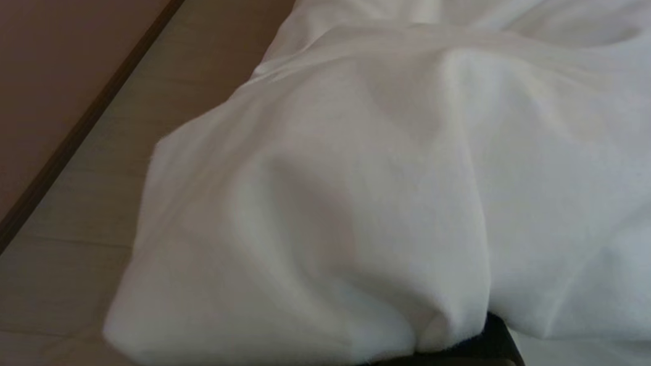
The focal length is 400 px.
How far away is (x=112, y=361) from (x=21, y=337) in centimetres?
19.0

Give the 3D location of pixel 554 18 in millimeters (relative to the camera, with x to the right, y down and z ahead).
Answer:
(212, -152, 355)

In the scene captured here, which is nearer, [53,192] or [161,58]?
[53,192]

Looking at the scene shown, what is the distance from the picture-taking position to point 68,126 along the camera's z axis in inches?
42.83

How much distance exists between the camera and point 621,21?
343mm

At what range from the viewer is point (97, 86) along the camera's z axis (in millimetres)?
1185

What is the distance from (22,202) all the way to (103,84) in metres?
0.41

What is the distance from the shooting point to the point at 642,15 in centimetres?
35.5

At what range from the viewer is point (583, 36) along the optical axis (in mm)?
327

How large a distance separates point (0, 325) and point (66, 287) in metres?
0.12

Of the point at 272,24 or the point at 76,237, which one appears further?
the point at 272,24

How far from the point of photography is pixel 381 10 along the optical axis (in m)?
0.39

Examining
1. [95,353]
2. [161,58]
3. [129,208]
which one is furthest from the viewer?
[161,58]

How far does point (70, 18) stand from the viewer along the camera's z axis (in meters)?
1.05

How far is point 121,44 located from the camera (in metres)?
1.27

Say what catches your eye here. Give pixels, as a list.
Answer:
- duvet [389,202]

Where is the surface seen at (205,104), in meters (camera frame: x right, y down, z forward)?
(-0.361, -0.237, 1.240)

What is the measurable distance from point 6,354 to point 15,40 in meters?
0.65
